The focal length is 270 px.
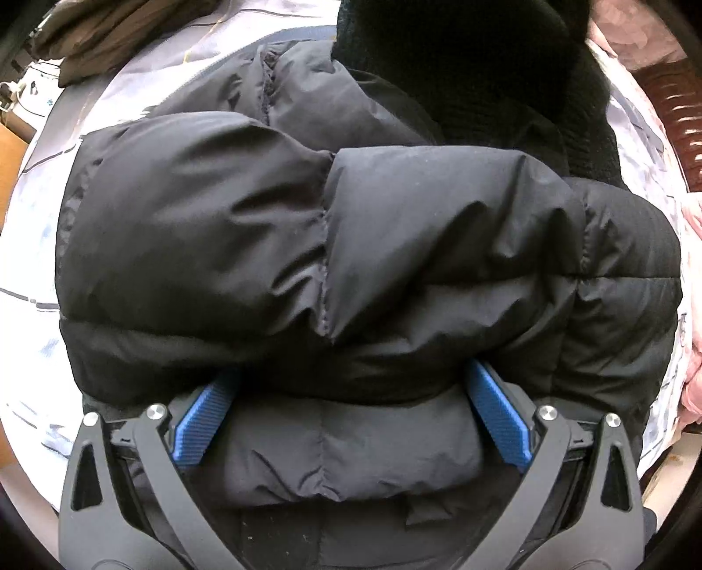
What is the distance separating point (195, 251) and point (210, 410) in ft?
0.18

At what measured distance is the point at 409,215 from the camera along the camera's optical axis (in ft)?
0.25

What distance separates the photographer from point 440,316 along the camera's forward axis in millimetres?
81

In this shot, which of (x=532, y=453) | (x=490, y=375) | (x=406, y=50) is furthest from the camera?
(x=406, y=50)

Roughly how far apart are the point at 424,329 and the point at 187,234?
7.5cm

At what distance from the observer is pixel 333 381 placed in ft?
0.29

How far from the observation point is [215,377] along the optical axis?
0.08m

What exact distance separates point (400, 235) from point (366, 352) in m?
0.04

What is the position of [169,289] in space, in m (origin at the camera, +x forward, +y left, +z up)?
(0.065, 0.052, -0.003)

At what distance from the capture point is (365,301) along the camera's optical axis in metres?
0.08

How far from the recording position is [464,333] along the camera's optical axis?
0.260ft

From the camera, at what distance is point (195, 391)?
0.08 metres

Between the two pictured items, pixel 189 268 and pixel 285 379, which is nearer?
pixel 189 268

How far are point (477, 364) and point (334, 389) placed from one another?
0.185 feet

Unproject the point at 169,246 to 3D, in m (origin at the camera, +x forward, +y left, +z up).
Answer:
(0.062, 0.051, 0.009)

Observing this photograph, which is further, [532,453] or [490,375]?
[490,375]

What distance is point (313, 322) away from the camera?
79 millimetres
